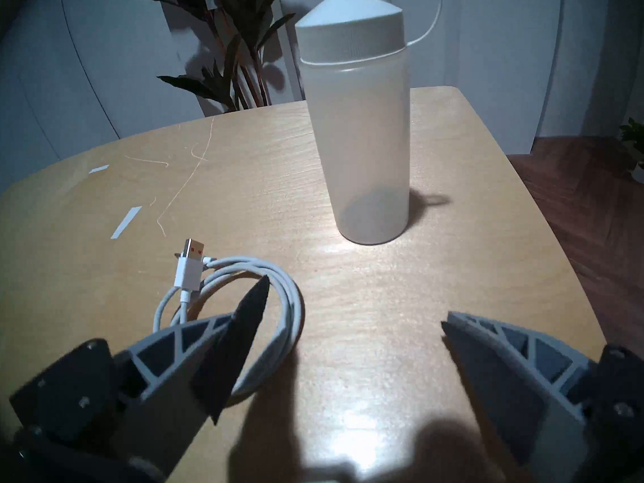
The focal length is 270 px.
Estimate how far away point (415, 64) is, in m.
1.374
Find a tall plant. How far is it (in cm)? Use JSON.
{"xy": [245, 0], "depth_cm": 94.8}
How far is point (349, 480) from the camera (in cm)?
9.7
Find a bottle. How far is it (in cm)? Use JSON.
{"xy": [350, 39], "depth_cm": 9.5}
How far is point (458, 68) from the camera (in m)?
1.212
